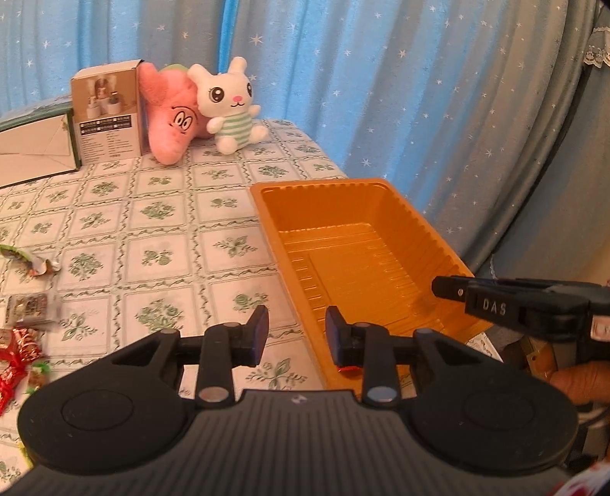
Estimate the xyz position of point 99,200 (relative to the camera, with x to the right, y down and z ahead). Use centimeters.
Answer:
(-32.2, -7.3, 36.5)

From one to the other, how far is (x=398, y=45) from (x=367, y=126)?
0.277 m

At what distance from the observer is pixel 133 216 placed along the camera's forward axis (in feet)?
1.162

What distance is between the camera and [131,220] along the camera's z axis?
34.7cm

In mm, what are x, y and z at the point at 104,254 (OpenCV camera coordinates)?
(-252, 10, 300)

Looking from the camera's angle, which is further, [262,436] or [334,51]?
[334,51]

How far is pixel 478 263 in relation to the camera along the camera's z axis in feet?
3.810

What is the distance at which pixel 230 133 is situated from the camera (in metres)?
0.496

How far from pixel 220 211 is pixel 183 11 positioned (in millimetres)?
518

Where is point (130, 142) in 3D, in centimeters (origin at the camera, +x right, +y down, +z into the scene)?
(-33.1, -20.0, 44.9)

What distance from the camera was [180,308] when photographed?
27.7 centimetres

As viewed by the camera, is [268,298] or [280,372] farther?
[268,298]

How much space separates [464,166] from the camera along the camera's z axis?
935 millimetres

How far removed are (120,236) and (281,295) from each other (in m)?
0.228

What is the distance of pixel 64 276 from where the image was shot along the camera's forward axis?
26.1 cm

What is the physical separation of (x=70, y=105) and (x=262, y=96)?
0.474 meters

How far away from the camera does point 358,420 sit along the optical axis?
5.3cm

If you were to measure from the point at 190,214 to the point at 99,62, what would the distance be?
65.9 cm

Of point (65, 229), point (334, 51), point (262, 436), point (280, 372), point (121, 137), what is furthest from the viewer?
point (334, 51)

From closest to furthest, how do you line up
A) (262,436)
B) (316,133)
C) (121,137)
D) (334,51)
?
(262,436) < (121,137) < (334,51) < (316,133)

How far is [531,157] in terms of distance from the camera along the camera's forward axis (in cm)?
81.8

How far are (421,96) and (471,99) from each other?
0.231 metres
